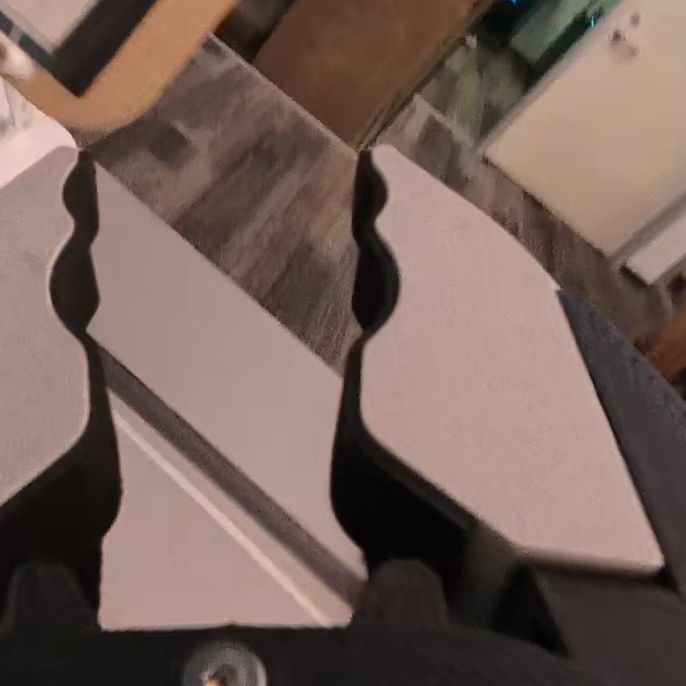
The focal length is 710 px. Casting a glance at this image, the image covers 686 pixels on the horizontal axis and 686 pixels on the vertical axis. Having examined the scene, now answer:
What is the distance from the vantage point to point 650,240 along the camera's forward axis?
4.04 metres

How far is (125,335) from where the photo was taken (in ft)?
1.60

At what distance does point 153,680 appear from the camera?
0.06 metres

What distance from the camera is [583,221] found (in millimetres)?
4140

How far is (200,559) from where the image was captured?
1.434 feet

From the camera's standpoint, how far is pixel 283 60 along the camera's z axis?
2682mm

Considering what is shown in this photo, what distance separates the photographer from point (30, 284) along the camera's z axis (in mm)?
88
